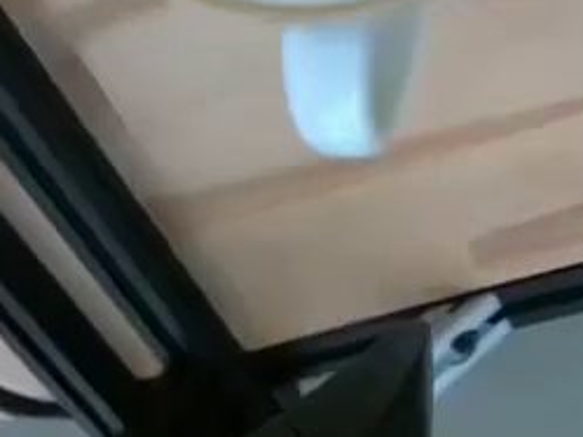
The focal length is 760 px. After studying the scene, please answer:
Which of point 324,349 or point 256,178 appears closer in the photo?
point 256,178

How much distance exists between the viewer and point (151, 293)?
31.6cm

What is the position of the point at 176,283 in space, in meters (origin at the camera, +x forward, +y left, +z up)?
(0.322, 0.043, -0.026)

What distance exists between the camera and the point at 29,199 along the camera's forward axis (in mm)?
324

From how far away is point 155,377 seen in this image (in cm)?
35.2

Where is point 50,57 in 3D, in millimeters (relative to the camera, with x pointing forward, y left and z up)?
(288, 80, 56)

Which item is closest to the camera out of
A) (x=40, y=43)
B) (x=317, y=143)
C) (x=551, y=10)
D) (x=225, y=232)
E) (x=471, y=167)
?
(x=317, y=143)

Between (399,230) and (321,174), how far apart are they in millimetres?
35

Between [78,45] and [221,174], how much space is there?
64 mm

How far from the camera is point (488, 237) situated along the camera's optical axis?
0.893 ft

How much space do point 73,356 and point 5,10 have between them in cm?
14.2

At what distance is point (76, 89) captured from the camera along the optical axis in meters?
0.292

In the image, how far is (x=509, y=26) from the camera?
0.740ft

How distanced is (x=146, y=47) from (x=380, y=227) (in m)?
0.102

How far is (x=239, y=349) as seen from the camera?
341 millimetres

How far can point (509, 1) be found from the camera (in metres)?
0.221

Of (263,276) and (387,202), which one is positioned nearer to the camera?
(387,202)

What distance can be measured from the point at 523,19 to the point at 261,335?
0.179m

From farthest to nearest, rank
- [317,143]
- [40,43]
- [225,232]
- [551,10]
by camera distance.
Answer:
[225,232] > [40,43] > [551,10] > [317,143]

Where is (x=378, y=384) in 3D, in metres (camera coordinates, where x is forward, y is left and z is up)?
(0.082, -0.009, -0.018)

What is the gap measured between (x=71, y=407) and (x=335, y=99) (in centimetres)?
25.3

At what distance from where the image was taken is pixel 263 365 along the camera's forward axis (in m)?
0.342

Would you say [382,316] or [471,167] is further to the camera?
[382,316]
